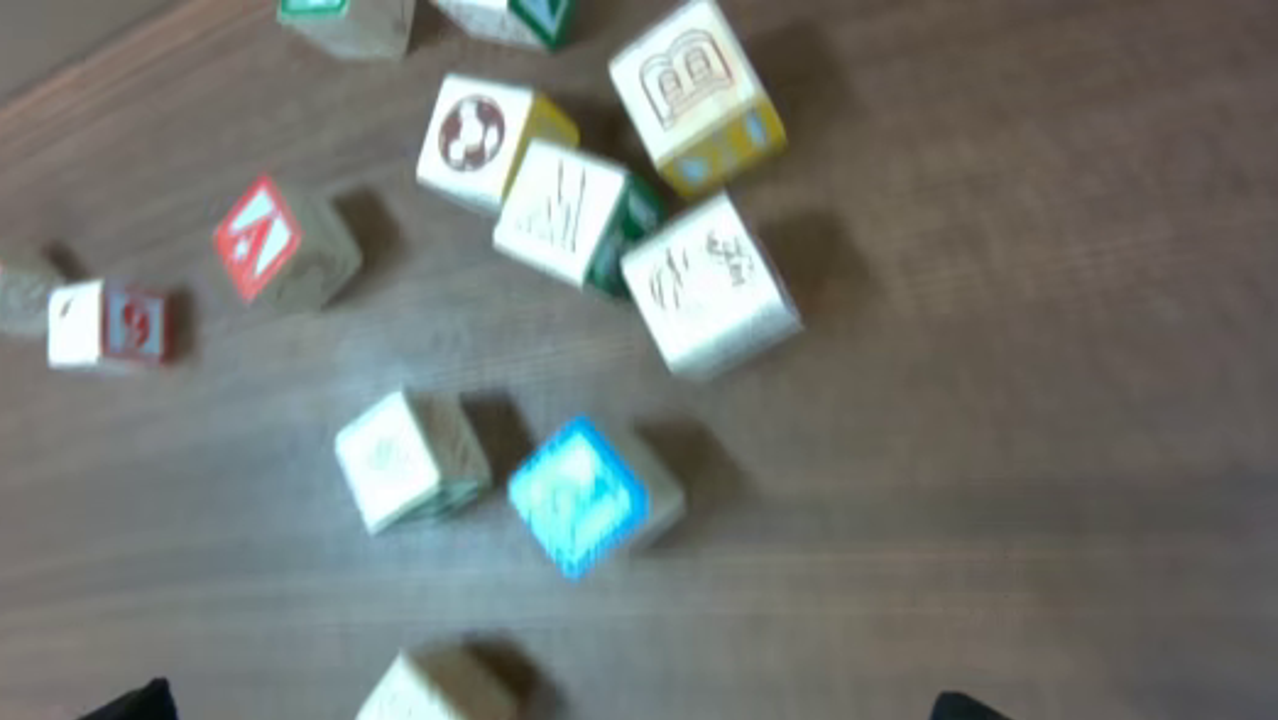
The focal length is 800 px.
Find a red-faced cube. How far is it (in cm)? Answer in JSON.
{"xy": [106, 317], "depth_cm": 29.9}
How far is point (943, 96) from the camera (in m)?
0.194
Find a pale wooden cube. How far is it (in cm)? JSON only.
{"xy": [493, 118], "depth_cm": 21.7}
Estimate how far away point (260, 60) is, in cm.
30.3
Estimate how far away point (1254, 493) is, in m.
0.165
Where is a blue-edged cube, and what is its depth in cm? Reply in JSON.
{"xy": [596, 493], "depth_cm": 19.9}
